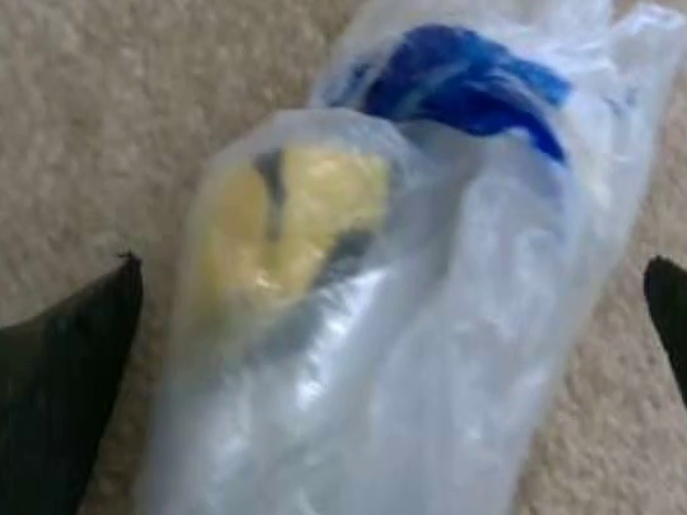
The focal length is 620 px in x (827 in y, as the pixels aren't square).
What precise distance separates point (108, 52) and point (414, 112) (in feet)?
0.242

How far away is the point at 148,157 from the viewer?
0.469ft

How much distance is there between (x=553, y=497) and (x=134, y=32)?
144mm

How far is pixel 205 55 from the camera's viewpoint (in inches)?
6.32

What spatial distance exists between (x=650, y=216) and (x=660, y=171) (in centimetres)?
2.5

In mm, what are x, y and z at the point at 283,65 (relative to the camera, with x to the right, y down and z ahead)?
(-17, -40, 173)

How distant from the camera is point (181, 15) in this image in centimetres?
16.0

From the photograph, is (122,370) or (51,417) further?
(122,370)

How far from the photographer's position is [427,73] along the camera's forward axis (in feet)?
0.411

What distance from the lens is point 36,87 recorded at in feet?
0.441

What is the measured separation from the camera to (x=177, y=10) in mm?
160

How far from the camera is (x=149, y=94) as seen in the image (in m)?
0.148

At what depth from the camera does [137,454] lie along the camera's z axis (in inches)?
4.75

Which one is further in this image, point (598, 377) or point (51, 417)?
point (598, 377)

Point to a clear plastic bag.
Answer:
(398, 362)

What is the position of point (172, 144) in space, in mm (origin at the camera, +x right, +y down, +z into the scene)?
(-40, -20, 147)

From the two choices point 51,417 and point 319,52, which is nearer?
point 51,417
